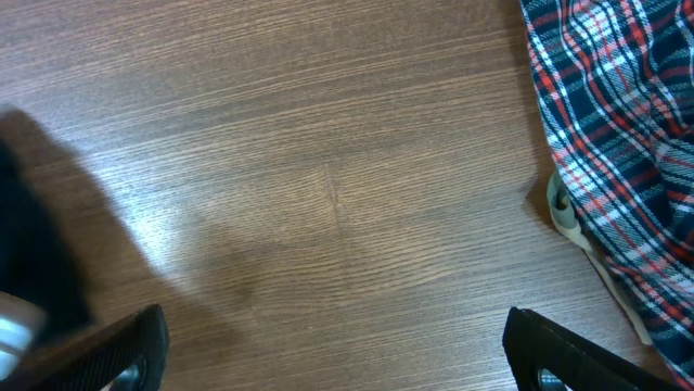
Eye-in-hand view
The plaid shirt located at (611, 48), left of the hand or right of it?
Right for the plaid shirt.
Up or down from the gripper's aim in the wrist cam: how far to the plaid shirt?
I'd say 6.3 centimetres up.
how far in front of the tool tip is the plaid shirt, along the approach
19.4 centimetres along the approach axis.
